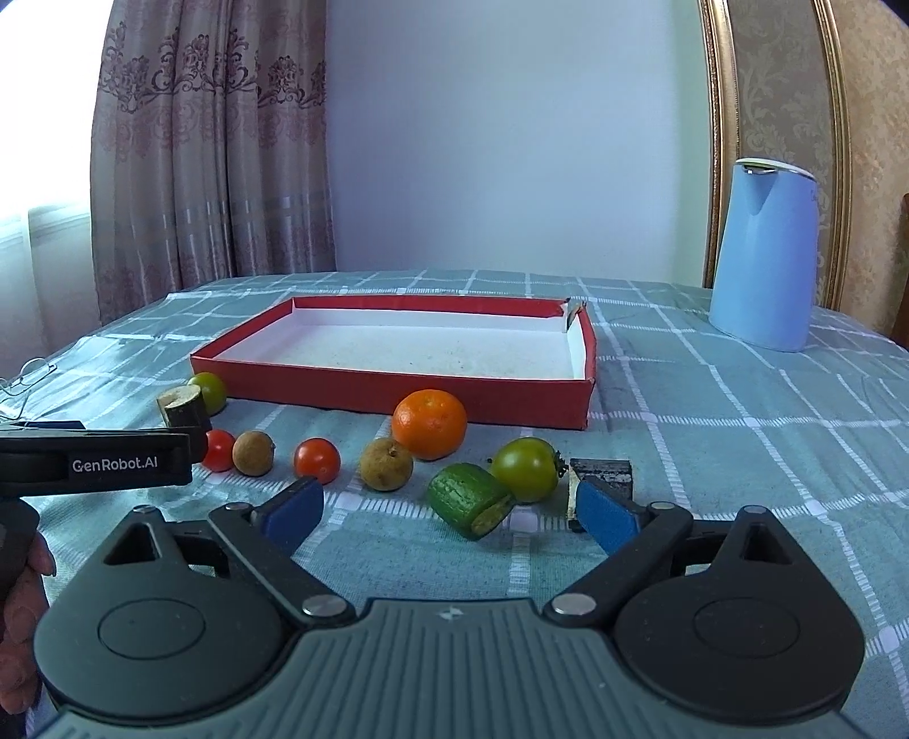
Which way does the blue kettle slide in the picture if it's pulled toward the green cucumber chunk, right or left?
left
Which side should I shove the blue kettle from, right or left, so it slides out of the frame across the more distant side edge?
right
